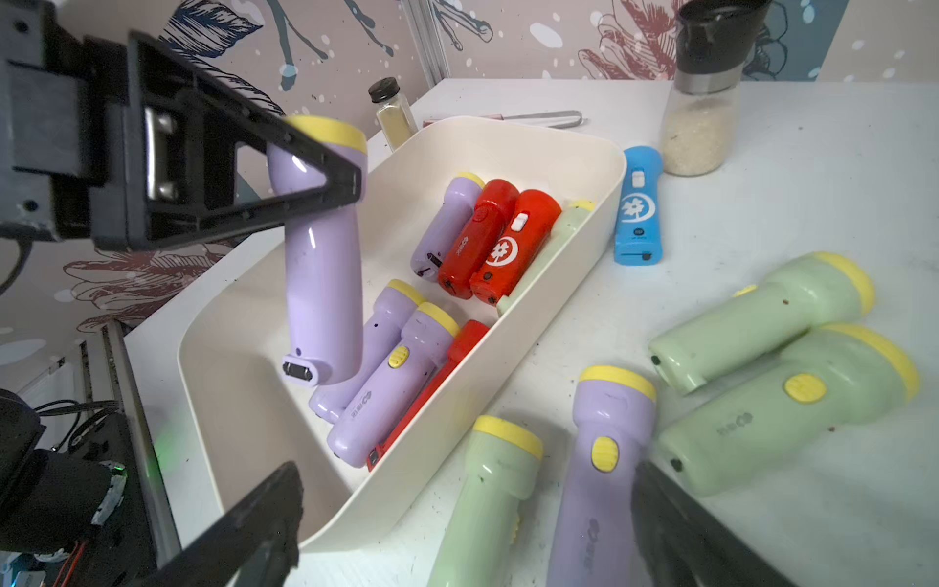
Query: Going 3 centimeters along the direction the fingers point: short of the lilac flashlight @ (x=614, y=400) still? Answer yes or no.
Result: Yes.
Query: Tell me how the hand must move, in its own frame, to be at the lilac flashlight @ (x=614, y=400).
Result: Right 3.3 inches; down 1.9 inches; forward 3.2 inches.
